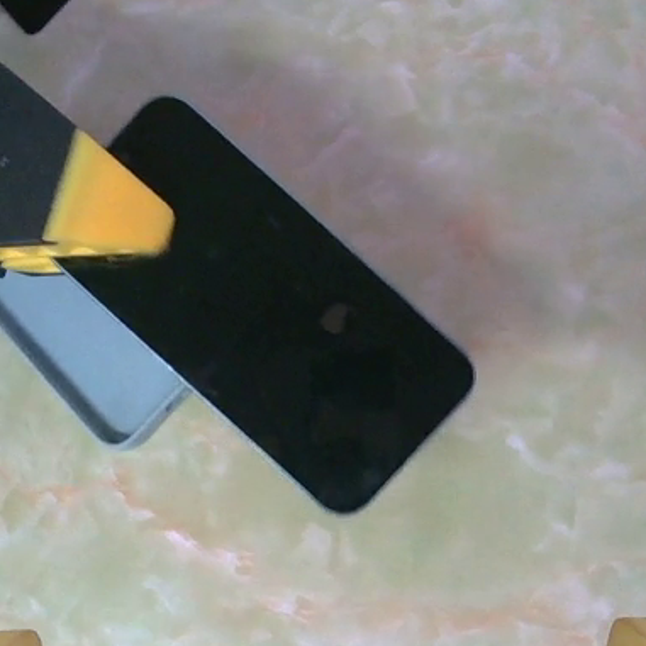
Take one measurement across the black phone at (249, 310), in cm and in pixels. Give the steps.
Real size ≈ 6.7 cm
Endpoints: (187, 380), (324, 229)
Apparent size = √((324 - 187)² + (380 - 229)²) = 204 px
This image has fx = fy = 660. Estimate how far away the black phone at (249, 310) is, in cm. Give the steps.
Distance = focal length × real size / apparent size = 660 × 6.7 / 204 = 21.7 cm
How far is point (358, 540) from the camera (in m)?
0.262
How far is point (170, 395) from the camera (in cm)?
28.6
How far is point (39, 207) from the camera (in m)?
0.197
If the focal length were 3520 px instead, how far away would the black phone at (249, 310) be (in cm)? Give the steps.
Distance = focal length × real size / apparent size = 3520 × 6.7 / 204 = 115.6 cm
